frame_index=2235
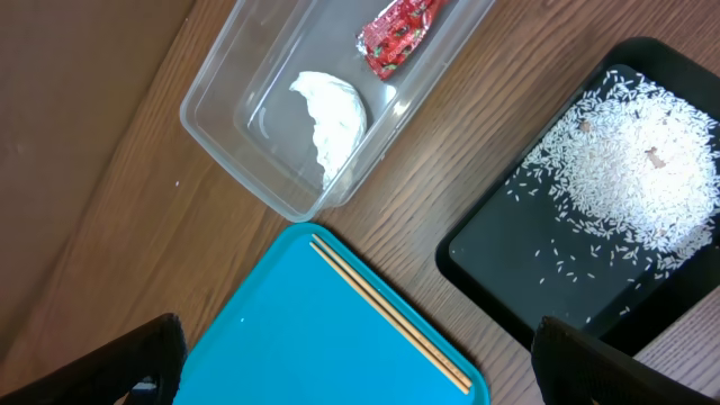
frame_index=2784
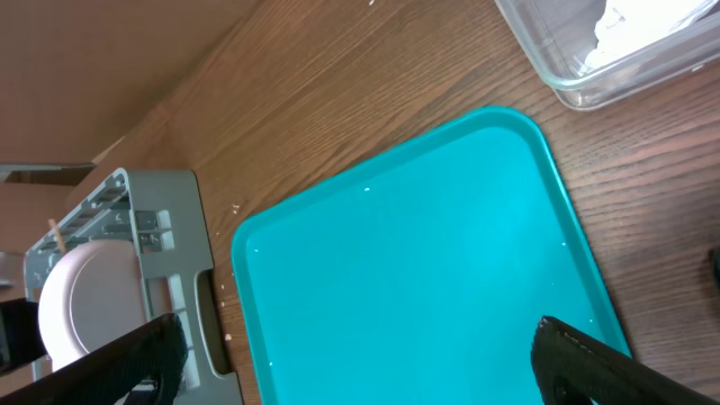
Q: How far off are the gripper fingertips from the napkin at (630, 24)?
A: Roughly 28.5 cm.
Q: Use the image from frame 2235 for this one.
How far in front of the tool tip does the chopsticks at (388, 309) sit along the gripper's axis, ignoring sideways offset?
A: Roughly 25.4 cm.
